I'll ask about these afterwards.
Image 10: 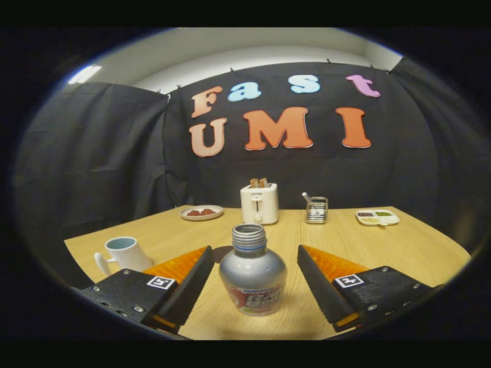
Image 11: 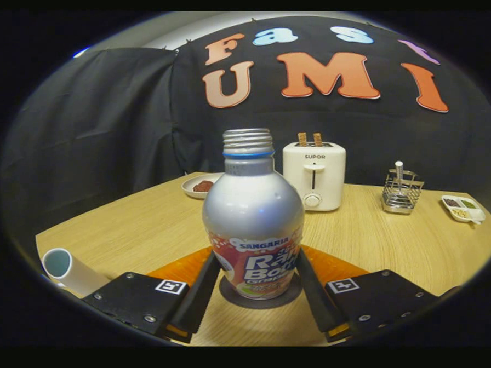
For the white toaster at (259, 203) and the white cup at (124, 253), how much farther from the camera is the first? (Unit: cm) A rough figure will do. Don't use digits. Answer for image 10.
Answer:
thirty-five centimetres
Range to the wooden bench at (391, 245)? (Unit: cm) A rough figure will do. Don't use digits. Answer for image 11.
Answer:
twenty-one centimetres
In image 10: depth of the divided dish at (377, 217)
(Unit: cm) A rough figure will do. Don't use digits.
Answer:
forty-seven centimetres
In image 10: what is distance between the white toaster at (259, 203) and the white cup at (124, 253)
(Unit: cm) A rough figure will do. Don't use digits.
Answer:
forty-seven centimetres
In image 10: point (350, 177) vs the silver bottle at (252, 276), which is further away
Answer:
point (350, 177)
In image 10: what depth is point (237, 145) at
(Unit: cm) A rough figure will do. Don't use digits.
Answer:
ninety-six centimetres
